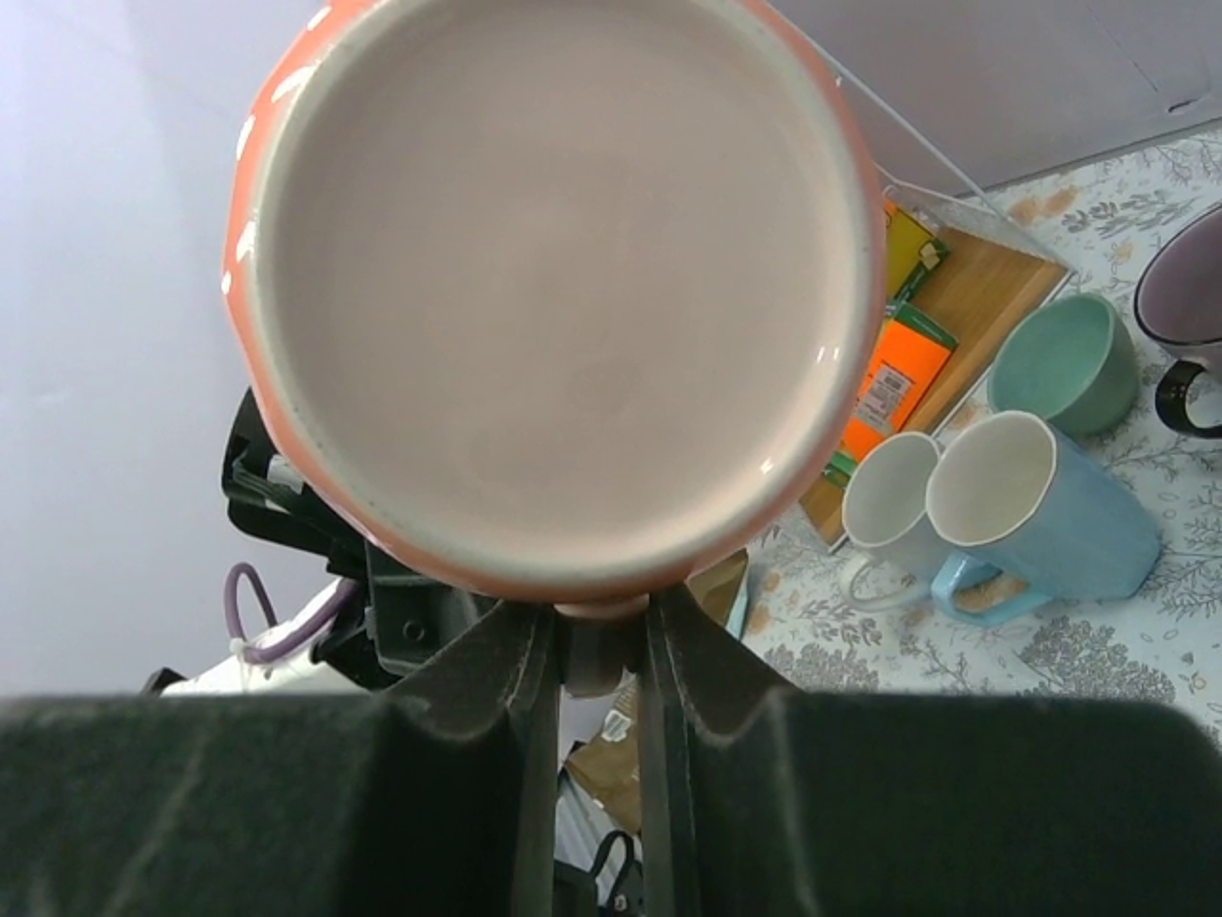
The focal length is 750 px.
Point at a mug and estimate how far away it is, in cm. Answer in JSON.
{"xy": [982, 488], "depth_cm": 44.4}
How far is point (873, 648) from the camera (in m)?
0.578
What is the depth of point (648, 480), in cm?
9.2
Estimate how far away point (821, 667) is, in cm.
61.8
